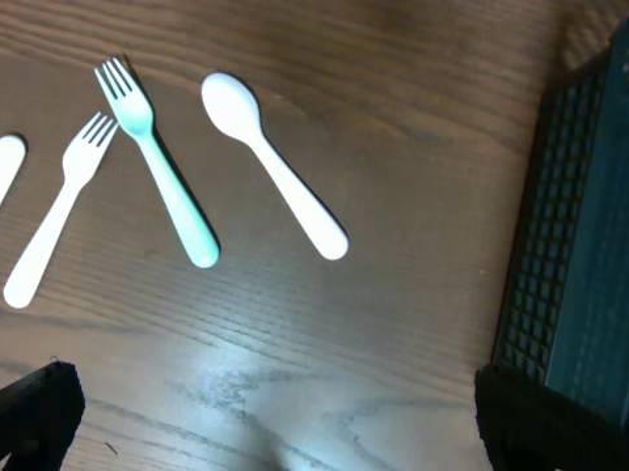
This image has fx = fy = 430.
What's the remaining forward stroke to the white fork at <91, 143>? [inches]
9.3 in
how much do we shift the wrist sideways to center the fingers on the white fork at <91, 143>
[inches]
5.2 in left
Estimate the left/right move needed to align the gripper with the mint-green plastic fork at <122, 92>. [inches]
4.3 in left
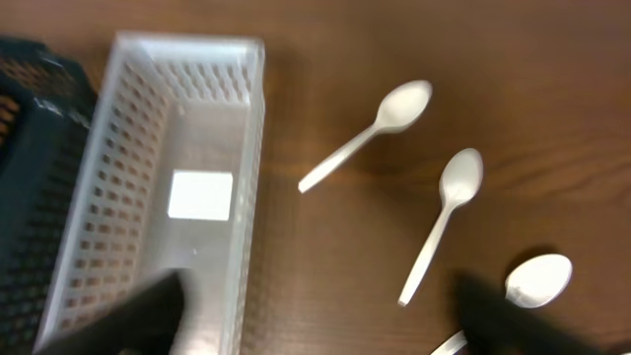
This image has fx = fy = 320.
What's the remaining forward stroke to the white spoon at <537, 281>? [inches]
6.2 in
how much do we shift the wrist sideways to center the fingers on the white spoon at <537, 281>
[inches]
8.2 in right
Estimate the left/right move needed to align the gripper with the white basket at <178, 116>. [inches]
5.7 in left
